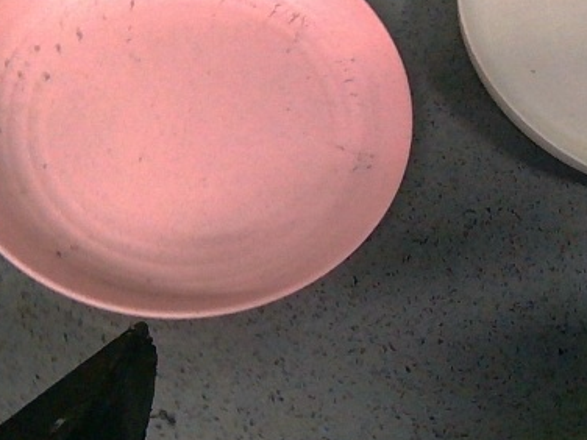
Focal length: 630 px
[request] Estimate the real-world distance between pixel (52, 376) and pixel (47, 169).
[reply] Estimated: 10.2 cm.
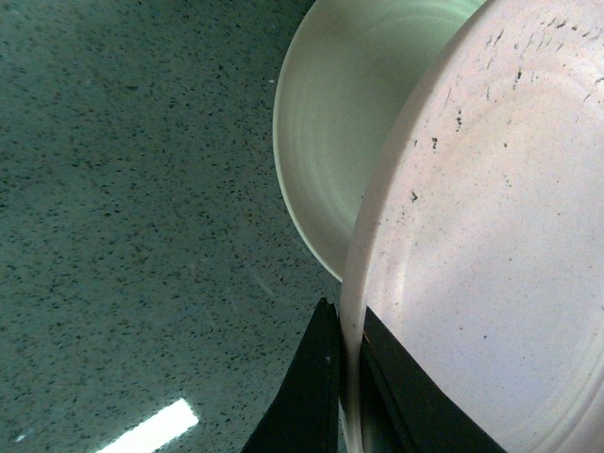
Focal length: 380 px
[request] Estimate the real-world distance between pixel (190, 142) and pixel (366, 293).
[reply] Estimated: 16.5 cm.
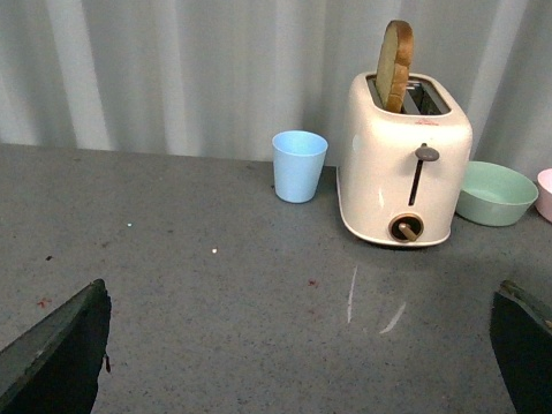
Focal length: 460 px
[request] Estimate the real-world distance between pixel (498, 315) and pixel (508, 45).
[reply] Estimated: 65.5 cm.
